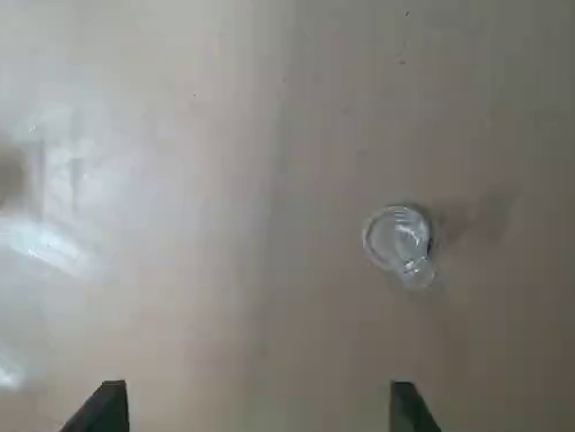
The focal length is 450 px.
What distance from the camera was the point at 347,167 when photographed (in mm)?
575

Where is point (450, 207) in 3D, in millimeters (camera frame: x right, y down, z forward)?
(212, -10, 576)

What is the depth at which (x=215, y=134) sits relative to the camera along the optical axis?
0.578 meters

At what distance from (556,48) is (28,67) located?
25.91 inches

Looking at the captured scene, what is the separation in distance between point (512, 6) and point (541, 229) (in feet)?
0.907

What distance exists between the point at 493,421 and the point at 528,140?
1.312 feet

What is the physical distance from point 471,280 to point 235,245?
322mm

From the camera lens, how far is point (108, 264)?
0.623 metres

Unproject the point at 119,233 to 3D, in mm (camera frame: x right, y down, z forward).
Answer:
(-233, 24, 613)

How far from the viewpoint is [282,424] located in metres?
0.654

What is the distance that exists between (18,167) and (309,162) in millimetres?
397

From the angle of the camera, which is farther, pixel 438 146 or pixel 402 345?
pixel 402 345

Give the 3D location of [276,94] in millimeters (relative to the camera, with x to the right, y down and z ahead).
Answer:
(-14, -152, 563)

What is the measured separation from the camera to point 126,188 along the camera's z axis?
0.600m

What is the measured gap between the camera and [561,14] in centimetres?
52.3

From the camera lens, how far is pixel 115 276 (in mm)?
626

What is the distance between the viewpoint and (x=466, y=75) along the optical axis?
544 millimetres

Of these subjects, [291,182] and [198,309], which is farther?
[198,309]

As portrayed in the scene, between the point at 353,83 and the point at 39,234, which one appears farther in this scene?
the point at 39,234

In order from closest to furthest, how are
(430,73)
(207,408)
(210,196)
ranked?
(430,73)
(210,196)
(207,408)

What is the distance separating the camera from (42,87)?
582 millimetres

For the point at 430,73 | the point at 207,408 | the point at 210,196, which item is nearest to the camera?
the point at 430,73

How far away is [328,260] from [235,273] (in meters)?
0.129
